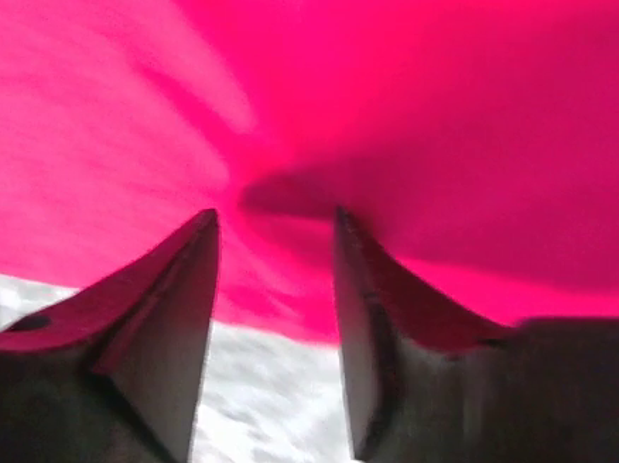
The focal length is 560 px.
Q: Determine the axial distance between the fingertips and the red cloth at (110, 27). Report lengths in centimeters.
A: Approximately 3.5cm.
Q: Would the tool's pointing direction hit within 3cm of the red cloth?
A: No.
